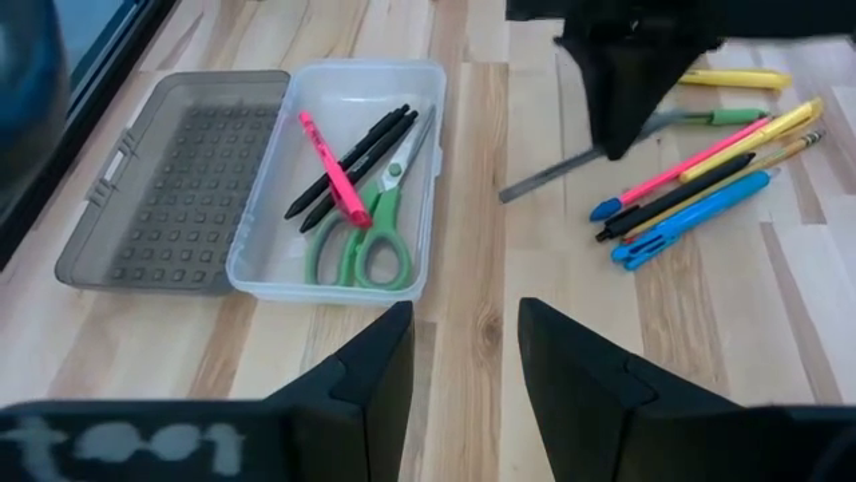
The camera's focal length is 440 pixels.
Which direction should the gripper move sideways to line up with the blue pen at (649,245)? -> Right.
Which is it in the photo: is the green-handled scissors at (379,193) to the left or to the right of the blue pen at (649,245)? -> Left.
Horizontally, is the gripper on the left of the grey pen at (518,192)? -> Yes.
